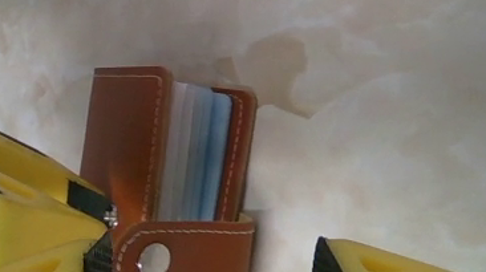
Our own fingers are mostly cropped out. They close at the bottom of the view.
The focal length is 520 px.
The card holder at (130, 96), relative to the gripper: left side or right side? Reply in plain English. My answer: left.
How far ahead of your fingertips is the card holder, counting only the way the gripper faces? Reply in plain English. That'd be 0.090 m.
